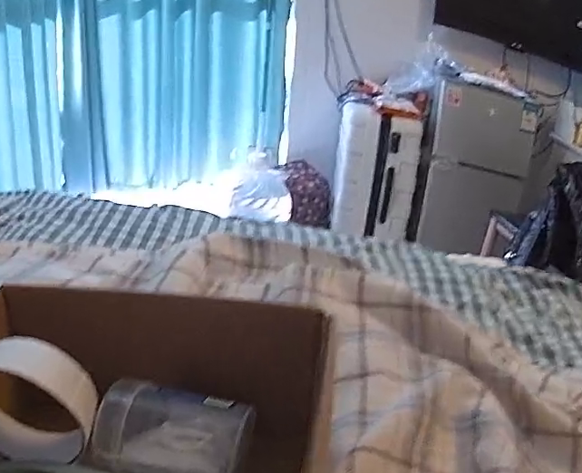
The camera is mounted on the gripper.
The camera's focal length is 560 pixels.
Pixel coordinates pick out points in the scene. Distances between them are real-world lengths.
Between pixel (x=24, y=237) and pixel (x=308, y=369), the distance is 42 cm.
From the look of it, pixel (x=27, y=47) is 183 cm from the camera.
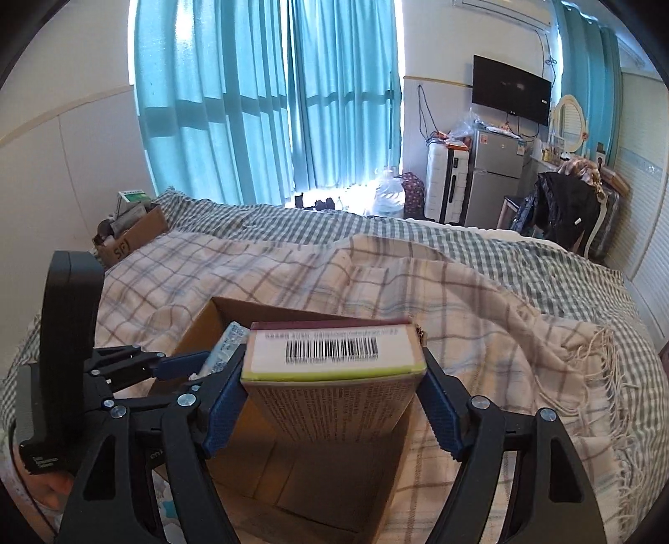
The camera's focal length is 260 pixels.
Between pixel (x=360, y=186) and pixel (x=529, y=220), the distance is 161 cm.
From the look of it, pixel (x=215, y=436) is 6 cm from the camera.
